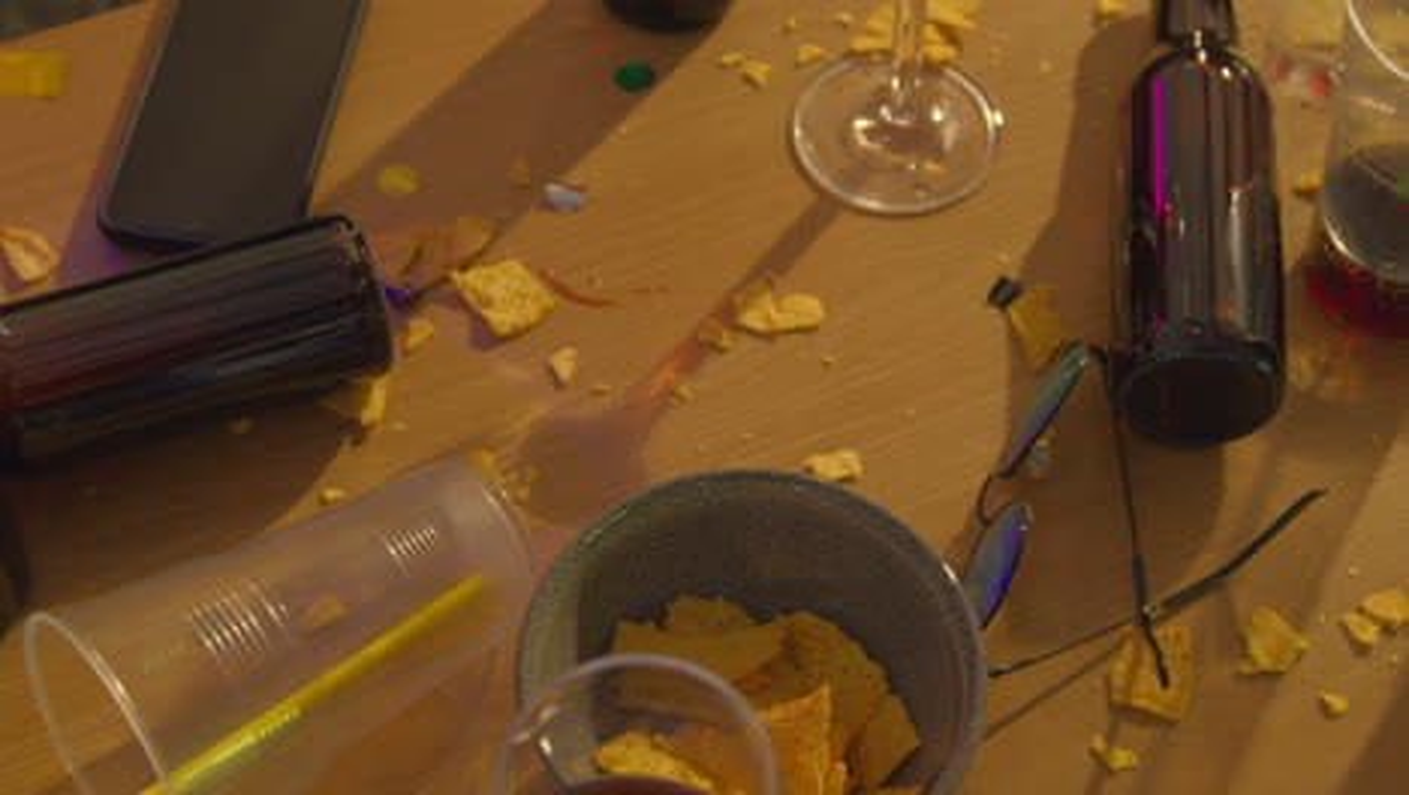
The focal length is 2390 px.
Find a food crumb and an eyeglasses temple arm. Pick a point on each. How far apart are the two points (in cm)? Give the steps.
Food crumb: at (504, 296), depth ≈ 83.8 cm
Eyeglasses temple arm: at (1181, 591), depth ≈ 77.6 cm
Gap in the image plane ≈ 24.6 cm
Depth gap = 83.8 - 77.6 = 6.2 cm
Straight-line distance = √(gap in the image plane² + depth gap²) = √(24.6² + 6.2²) = 25.4 cm
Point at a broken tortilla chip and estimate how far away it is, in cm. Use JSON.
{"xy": [1145, 676], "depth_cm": 75.8}
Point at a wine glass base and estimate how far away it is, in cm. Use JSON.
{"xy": [892, 146], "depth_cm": 88.9}
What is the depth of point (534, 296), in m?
0.839
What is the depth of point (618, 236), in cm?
85.4
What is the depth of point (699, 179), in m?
0.869
